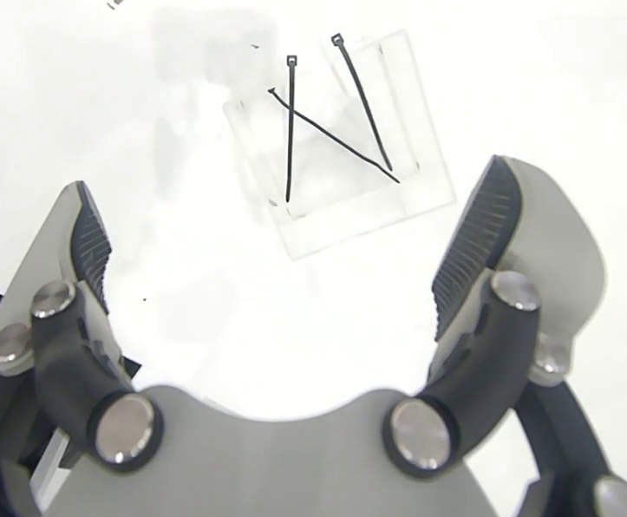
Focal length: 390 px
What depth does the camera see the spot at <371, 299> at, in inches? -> 11.2 inches.
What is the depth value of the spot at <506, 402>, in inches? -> 3.0 inches.
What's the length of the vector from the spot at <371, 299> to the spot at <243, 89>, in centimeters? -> 16.4 centimeters.
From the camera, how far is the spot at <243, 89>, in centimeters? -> 20.2 centimeters.
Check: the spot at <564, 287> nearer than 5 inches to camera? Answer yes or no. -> Yes.
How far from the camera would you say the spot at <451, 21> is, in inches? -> 7.6 inches.
